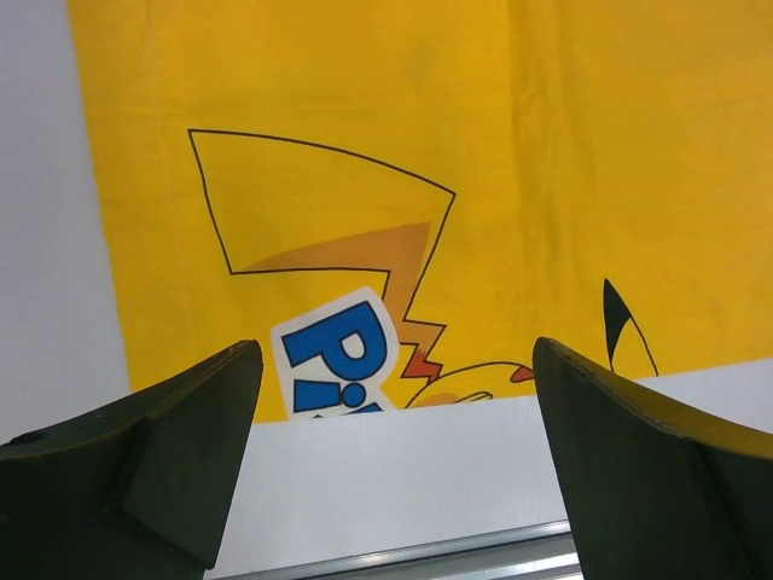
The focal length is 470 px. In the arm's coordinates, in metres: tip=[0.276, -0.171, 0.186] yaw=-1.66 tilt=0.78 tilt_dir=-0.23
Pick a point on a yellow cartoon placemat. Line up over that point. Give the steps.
Yellow cartoon placemat: pixel (507, 157)
Going straight down, the gripper lands at: (363, 295)
Gap right in the image ≈ 0.095 m
Gap up in the image ≈ 0.091 m
Image right, in the arm's axes = (cos(yaw), sin(yaw)) = (cos(-1.66), sin(-1.66)) = (-0.089, -0.996)
Image up, in the arm's axes = (-sin(yaw), cos(yaw)) = (0.996, -0.089)
Move = gap right × image right + gap up × image up = 0.095 × (-0.089, -0.996) + 0.091 × (0.996, -0.089) = (0.082, -0.103) m
Goal = tip + move = (0.276, -0.171) + (0.082, -0.103) = (0.358, -0.274) m
Distance to move = √(0.082² + (-0.103)²) = 0.132 m
Already lined up (within 0.02 m)? 0.132 ≥ 0.02, so no
